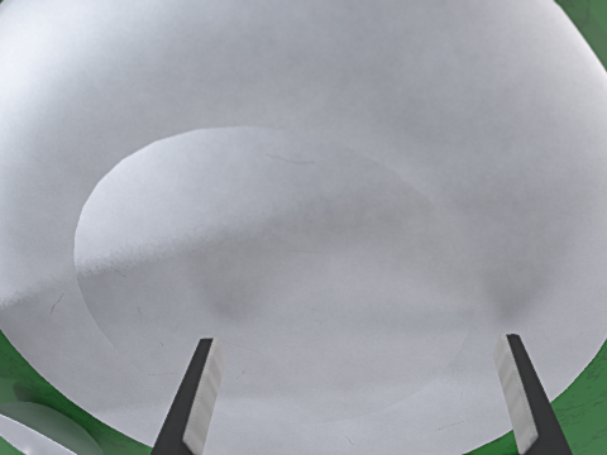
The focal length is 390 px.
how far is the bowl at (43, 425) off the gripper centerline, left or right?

18.9 cm left

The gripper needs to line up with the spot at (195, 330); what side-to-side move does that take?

5.8 cm left

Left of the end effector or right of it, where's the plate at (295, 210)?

left

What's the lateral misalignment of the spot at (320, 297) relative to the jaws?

1.2 cm left

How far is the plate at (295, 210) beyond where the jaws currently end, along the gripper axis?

around 0.9 cm

